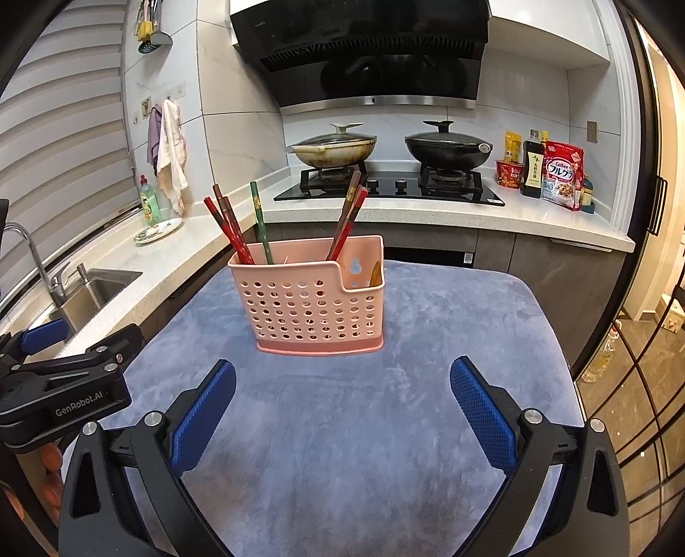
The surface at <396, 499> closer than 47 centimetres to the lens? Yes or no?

Yes.

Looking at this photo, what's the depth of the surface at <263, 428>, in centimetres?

The surface at <263, 428> sits 27.3 centimetres from the camera.

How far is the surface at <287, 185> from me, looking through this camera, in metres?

The surface at <287, 185> appears at a camera distance of 1.086 metres.

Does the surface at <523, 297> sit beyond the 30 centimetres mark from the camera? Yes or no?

Yes.

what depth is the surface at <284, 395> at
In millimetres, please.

The distance between the lens and the surface at <284, 395> is 312 millimetres.

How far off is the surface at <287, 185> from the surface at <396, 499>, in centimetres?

Straight-line distance, the surface at <396, 499> to the surface at <287, 185>: 114.5 centimetres.

